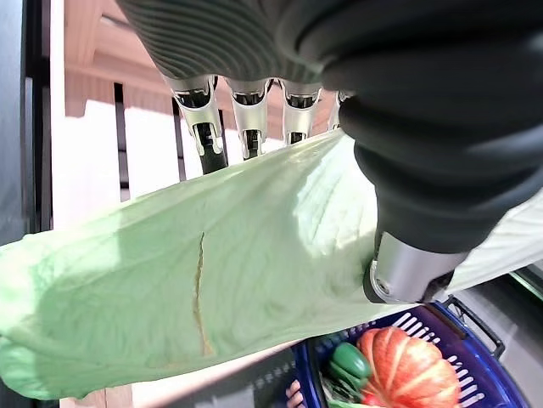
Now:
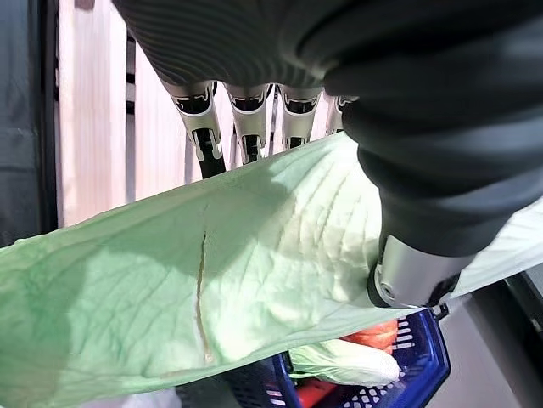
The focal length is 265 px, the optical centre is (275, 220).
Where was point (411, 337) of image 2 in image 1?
[476, 387]
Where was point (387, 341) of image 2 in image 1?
[452, 398]
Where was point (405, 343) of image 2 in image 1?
[472, 397]
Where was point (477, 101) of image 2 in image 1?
on the gripper
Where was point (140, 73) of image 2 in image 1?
[134, 157]
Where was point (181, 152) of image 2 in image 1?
hidden
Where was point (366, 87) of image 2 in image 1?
on the gripper
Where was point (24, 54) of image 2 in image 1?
[18, 135]
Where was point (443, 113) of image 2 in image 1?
on the gripper
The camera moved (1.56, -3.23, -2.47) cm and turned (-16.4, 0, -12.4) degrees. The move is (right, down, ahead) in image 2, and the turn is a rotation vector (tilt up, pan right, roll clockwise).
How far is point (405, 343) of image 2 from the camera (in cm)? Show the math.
In image 1: (472, 397)
Lens distortion: small
With the camera's turn undone = (472, 397) rotated by (16.4, 0, 12.4) degrees = (414, 334)
Shift in x = 414 - 405 = 9 px, too small to triangulate
Estimated depth: about 67.3 cm
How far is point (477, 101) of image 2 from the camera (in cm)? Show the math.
In image 1: it moves with the camera, so can't triangulate
Estimated depth: about 4.0 cm
